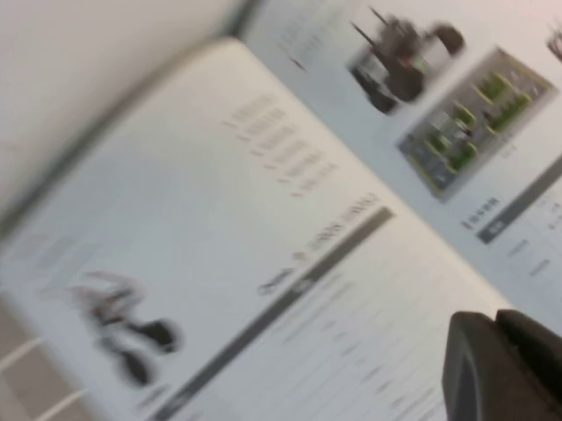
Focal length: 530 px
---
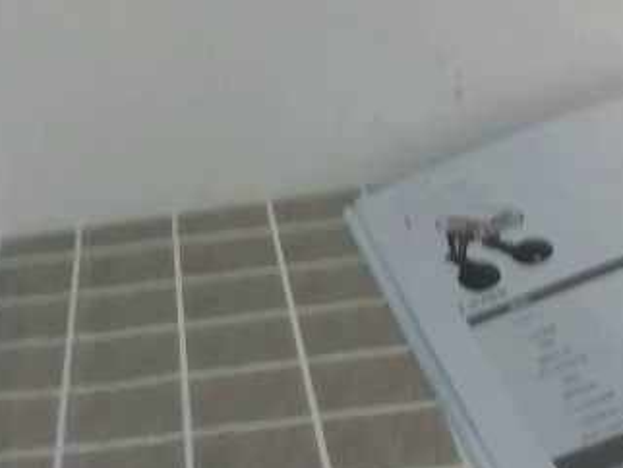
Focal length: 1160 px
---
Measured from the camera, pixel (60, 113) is 57.4 cm away.
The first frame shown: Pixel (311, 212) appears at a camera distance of 30.8 cm.
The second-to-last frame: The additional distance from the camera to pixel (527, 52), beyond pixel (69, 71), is 4.4 cm.
